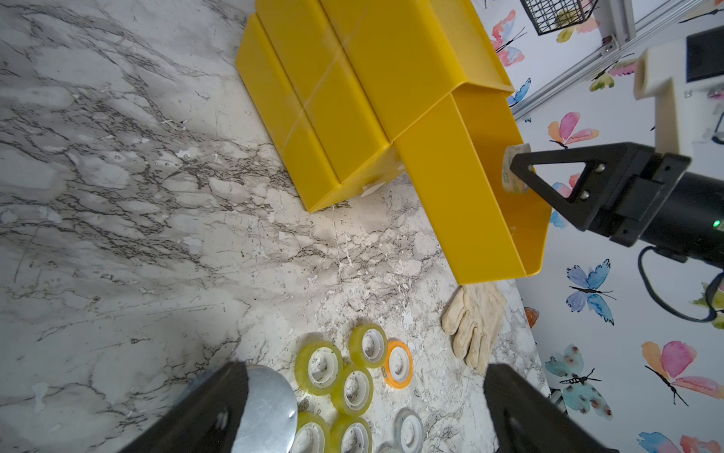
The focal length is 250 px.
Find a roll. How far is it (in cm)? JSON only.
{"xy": [318, 365], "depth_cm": 26.7}
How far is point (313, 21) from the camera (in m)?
0.225
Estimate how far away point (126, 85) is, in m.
0.240
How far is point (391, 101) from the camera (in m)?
0.205
